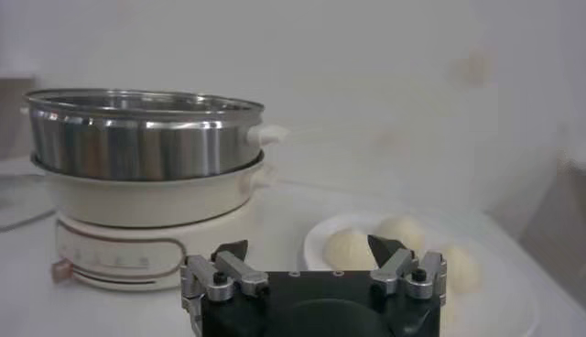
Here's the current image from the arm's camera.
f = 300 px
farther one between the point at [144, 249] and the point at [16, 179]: the point at [16, 179]
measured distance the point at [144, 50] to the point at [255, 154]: 60.2 centimeters
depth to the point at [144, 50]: 78.7 centimeters
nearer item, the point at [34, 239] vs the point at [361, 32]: the point at [34, 239]
